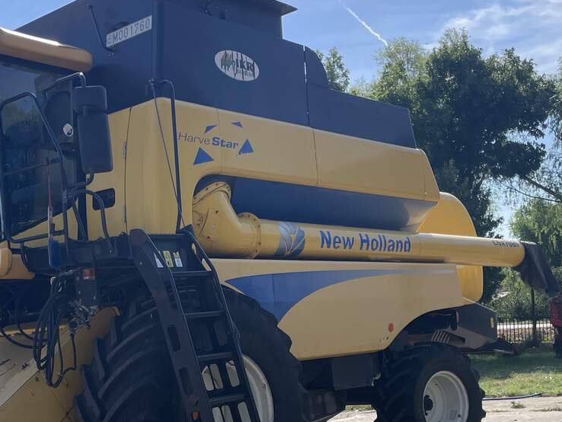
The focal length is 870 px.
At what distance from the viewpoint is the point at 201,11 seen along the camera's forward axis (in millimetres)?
7224

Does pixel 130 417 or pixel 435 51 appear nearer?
pixel 130 417

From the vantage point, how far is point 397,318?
8.37 meters

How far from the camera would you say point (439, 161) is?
90.7 feet

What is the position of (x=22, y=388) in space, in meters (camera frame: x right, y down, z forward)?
(-1.59, 1.09, 5.14)

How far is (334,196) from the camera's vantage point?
816 cm

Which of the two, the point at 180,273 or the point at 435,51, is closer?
the point at 180,273

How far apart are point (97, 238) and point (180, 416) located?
154 cm

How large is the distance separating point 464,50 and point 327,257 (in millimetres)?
21853

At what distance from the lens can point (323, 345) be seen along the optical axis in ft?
24.4

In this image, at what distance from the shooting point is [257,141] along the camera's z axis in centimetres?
729

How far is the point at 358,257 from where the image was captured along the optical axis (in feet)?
26.9

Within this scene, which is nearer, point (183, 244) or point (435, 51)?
point (183, 244)

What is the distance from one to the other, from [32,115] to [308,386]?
3489 mm

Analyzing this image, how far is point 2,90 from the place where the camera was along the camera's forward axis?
6.16 meters

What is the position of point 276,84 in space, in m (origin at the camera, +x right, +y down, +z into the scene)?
(-0.05, -1.09, 7.75)

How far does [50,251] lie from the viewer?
5644 mm

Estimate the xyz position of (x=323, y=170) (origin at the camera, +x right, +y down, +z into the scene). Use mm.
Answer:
(372, -361, 8001)

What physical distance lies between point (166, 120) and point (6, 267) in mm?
1588

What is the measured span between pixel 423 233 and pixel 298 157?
2393 millimetres

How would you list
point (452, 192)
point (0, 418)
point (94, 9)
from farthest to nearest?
point (452, 192), point (94, 9), point (0, 418)

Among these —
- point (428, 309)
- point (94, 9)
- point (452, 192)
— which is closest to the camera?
point (94, 9)

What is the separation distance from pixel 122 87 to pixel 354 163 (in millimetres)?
2616
